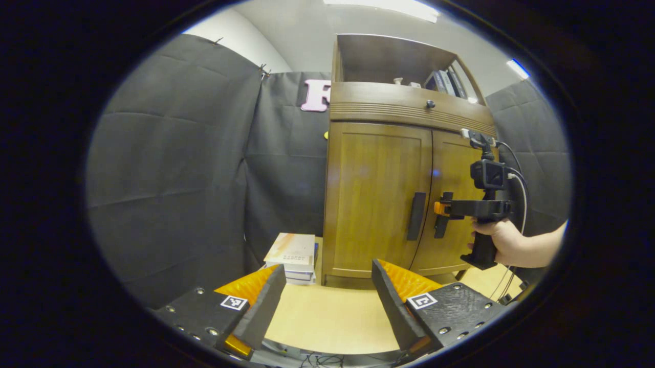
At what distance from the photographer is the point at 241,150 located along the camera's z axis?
88.0cm

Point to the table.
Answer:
[327,317]

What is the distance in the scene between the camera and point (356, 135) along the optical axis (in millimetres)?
377

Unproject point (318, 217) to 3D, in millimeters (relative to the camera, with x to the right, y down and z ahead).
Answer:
(-49, 199, 908)

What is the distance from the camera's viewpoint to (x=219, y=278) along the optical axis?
69.7cm

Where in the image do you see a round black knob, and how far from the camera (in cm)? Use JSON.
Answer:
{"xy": [430, 104], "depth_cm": 32.2}

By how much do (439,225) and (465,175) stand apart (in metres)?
0.176

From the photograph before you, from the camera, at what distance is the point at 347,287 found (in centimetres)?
46.1

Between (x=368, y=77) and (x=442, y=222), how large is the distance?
77.6 centimetres

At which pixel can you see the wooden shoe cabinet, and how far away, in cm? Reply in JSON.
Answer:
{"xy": [378, 194], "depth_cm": 39.1}

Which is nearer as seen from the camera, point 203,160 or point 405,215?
point 405,215

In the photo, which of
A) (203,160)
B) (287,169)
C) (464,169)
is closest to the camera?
(464,169)

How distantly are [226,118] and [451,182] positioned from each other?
1.037m

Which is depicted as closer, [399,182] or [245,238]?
[399,182]

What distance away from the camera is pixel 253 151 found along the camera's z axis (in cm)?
89.3

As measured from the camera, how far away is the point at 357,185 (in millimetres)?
397

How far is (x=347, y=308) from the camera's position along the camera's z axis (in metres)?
0.355

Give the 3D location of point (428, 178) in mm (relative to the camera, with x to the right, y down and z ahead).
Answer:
(256, -24, 356)

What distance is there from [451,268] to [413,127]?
1.715ft

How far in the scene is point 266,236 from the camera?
94.2 centimetres
